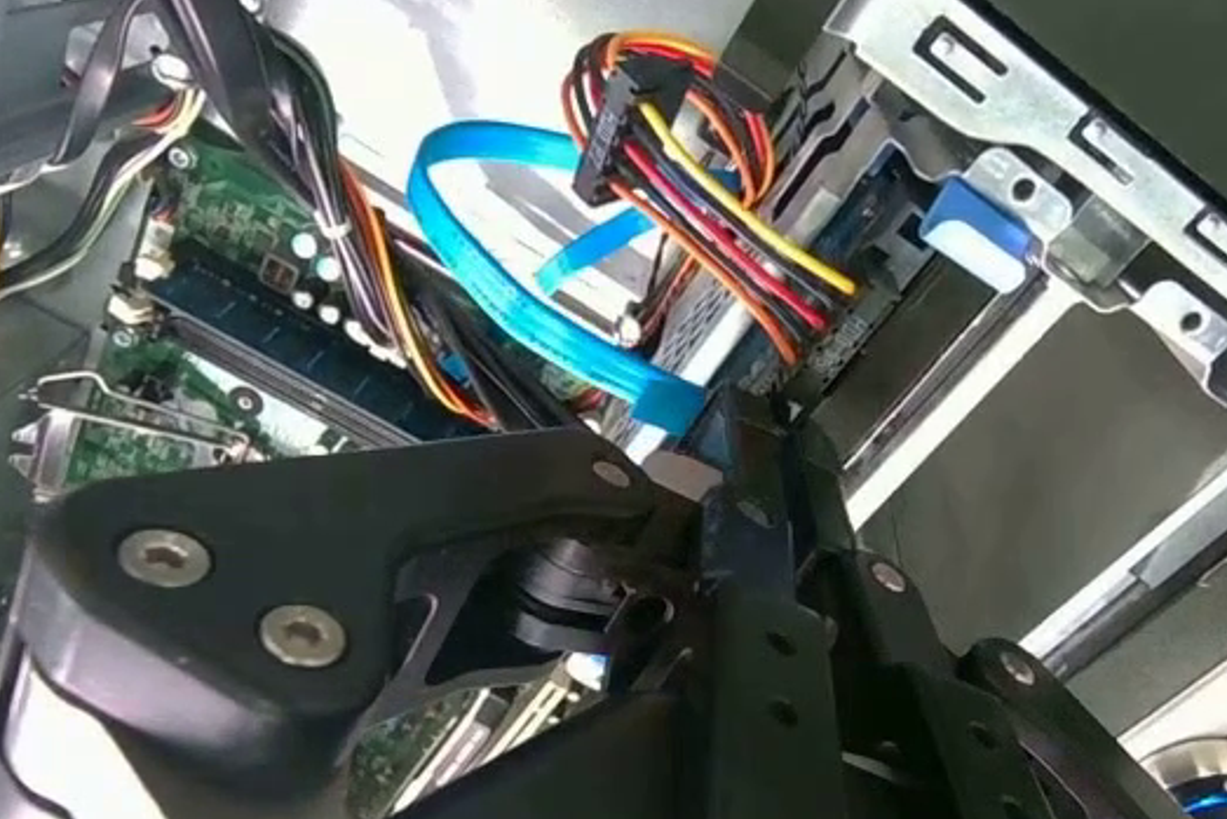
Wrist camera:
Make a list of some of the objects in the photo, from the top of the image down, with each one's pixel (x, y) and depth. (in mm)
- green motherboard: [221, 200]; 290 mm
- multicolored power cable: [791, 294]; 149 mm

